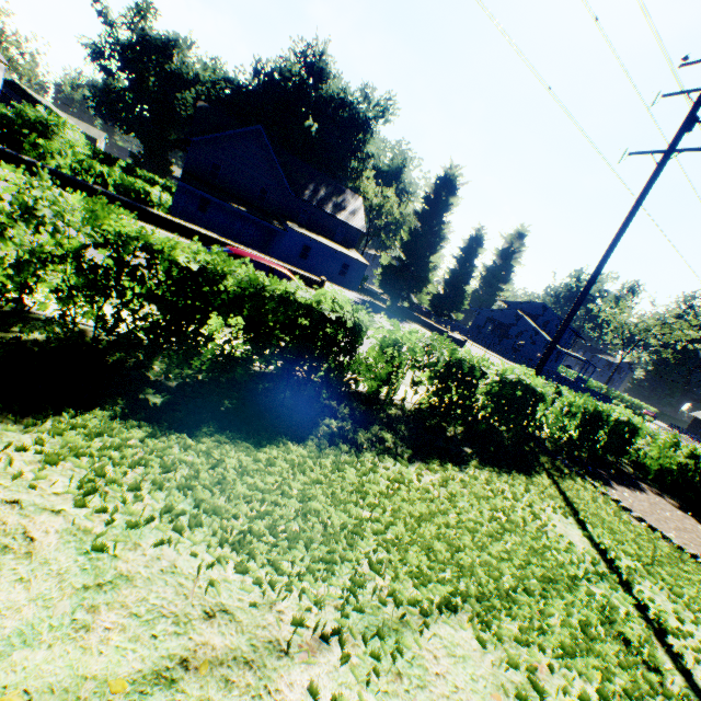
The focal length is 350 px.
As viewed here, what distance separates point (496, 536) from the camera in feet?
15.1

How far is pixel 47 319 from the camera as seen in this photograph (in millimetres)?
4309

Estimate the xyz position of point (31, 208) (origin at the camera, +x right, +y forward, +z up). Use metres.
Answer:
(-3.33, 3.66, 1.48)

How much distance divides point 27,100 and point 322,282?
75052 millimetres

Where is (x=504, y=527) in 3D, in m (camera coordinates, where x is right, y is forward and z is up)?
(2.18, 4.96, -2.50)

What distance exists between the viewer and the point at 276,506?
3477 millimetres

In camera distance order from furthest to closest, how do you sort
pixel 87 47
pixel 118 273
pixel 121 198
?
pixel 87 47 > pixel 121 198 > pixel 118 273

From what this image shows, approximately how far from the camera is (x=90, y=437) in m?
3.19

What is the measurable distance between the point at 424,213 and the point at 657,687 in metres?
36.7

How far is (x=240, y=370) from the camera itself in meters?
5.30

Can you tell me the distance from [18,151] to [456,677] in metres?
22.9

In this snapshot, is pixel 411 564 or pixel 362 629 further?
pixel 411 564

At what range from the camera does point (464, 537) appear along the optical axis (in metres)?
4.27

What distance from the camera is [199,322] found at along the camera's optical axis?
4.75 meters

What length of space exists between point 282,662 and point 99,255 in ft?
33.1

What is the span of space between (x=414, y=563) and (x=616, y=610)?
2.89m

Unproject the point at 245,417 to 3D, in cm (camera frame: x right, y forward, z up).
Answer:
(-142, 475, -91)

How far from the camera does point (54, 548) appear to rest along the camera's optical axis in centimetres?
228

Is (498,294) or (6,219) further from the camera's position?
(498,294)

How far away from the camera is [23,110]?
15.8 metres

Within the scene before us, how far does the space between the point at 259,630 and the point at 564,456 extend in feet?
35.0

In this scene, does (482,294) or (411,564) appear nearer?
(411,564)

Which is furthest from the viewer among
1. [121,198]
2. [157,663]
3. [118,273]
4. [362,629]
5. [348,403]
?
[121,198]
